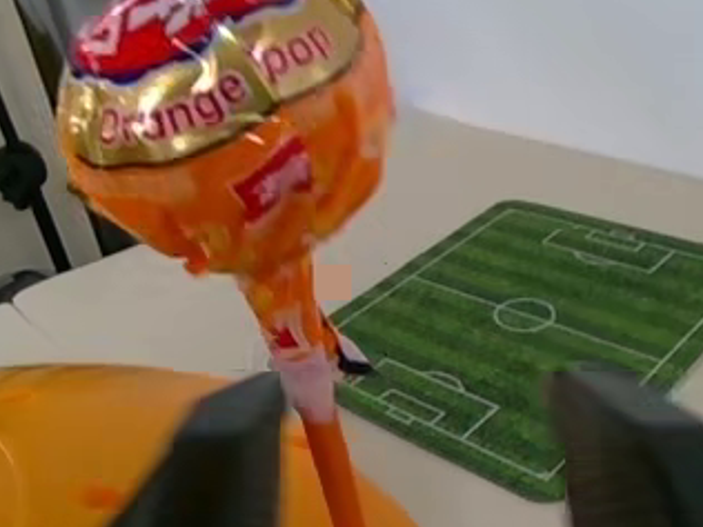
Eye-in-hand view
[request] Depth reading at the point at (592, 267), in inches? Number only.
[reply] 21.3
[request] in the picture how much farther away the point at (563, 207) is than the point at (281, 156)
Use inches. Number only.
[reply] 20.9
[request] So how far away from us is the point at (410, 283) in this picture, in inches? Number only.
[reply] 22.6
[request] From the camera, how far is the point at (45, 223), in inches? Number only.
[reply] 41.2
